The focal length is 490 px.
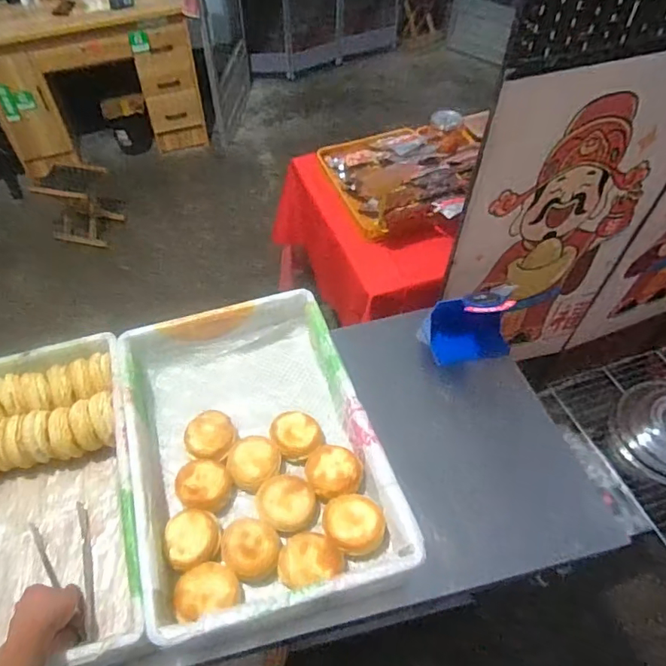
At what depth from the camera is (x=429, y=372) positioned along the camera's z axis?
114.1 cm

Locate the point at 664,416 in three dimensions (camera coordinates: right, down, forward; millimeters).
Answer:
(953, 255, 1529)

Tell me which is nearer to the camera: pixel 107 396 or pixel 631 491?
pixel 107 396

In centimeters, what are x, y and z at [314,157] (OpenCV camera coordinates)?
(-7.2, -56.2, 168.8)

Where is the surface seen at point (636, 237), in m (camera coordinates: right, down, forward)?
(0.774, -0.235, 1.406)

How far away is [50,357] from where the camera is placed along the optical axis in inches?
37.45

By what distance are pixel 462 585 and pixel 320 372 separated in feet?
1.567

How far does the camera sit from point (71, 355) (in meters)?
0.962

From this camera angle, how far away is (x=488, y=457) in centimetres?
97.5

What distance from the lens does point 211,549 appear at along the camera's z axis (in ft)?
2.573

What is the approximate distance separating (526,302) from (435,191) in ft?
1.319

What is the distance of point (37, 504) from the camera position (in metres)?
0.854

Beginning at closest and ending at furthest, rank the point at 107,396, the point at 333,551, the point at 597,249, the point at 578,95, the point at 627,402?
the point at 333,551 < the point at 107,396 < the point at 578,95 < the point at 597,249 < the point at 627,402

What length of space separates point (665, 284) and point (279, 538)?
61.21 inches

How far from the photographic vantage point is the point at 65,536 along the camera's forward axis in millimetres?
814

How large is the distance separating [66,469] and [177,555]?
1.032 ft

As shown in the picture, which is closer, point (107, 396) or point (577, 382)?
point (107, 396)

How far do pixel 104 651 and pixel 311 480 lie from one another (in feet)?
1.353

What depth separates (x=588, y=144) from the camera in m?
1.106

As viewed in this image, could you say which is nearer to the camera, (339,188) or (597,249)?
(597,249)

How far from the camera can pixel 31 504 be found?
854 millimetres

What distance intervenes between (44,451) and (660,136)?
4.590 ft

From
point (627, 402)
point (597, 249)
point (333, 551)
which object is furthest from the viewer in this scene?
point (627, 402)
